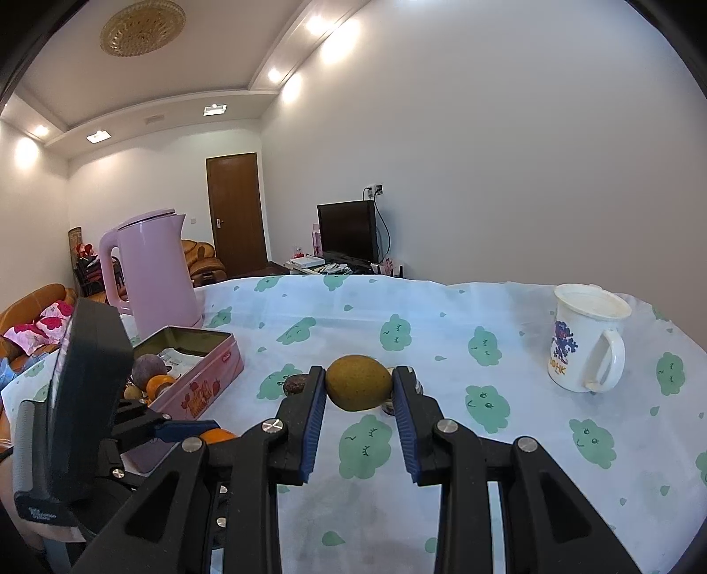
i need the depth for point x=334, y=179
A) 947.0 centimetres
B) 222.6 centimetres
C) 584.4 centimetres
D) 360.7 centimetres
B

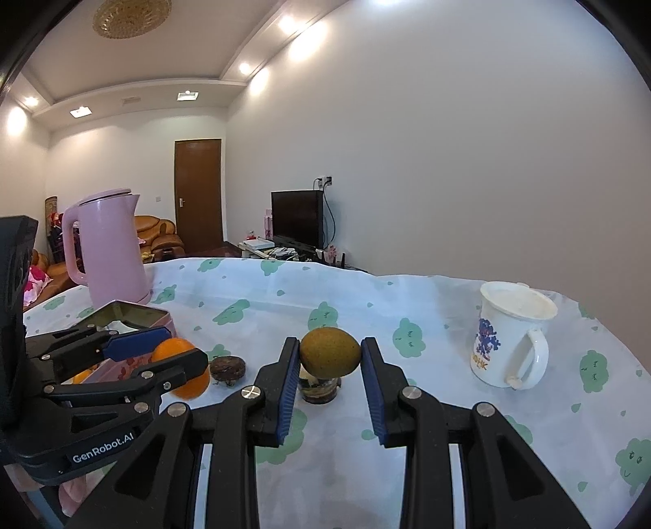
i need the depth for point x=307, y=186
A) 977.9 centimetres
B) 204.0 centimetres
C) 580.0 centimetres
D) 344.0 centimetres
B

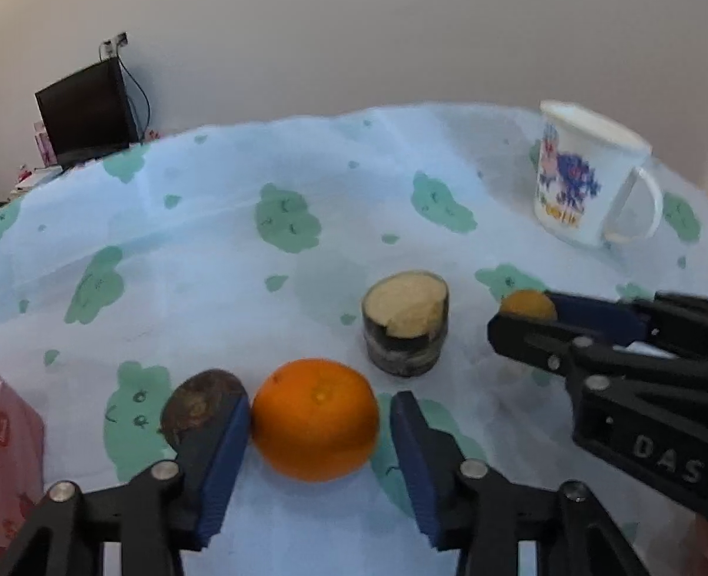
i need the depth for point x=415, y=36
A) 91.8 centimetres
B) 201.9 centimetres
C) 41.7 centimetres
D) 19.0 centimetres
A

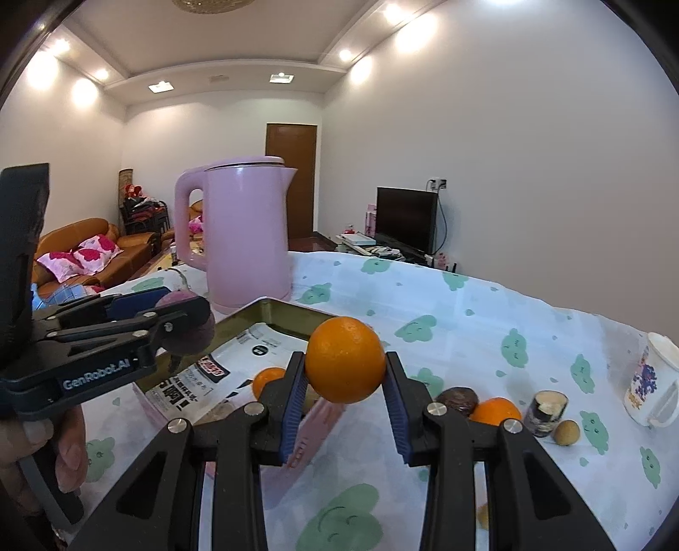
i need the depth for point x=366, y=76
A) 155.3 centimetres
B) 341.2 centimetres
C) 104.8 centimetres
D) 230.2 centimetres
D

